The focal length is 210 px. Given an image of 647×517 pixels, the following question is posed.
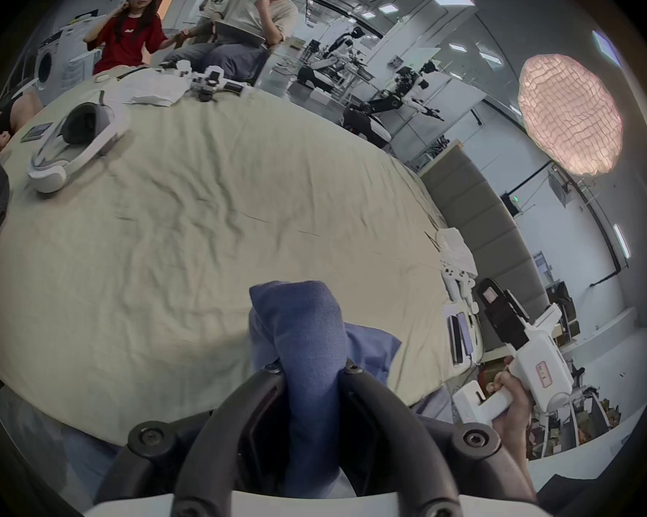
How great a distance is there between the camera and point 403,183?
3.115 ft

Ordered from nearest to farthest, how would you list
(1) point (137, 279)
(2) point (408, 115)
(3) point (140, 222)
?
(1) point (137, 279)
(3) point (140, 222)
(2) point (408, 115)

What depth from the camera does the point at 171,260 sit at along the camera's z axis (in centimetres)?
24.2

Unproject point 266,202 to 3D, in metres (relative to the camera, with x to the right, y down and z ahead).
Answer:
(-0.113, -0.113, 0.395)

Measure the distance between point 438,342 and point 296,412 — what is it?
1.871 feet

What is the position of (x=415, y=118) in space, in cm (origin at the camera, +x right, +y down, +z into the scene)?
(151.9, -230.6, 271.0)

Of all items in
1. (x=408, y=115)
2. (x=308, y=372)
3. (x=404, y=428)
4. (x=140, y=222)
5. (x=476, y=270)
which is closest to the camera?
(x=404, y=428)

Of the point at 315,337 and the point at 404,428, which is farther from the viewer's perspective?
the point at 315,337

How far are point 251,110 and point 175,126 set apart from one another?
307mm

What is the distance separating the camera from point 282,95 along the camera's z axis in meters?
2.173

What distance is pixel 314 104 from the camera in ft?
8.234

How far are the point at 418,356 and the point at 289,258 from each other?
376mm

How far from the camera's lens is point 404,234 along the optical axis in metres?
0.668

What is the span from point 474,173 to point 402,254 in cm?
81.7

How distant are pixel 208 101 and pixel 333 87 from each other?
361.2 centimetres

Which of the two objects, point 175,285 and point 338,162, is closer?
point 175,285

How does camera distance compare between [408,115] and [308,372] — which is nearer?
[308,372]

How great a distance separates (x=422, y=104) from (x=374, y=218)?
2773mm

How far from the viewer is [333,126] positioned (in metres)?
0.862

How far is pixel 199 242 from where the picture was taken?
0.917 feet

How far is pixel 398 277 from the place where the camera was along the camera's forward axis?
0.525 metres

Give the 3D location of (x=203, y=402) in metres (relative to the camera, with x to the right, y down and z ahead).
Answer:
(-0.143, 0.173, 0.182)

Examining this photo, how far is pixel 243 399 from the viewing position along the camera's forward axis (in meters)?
0.062
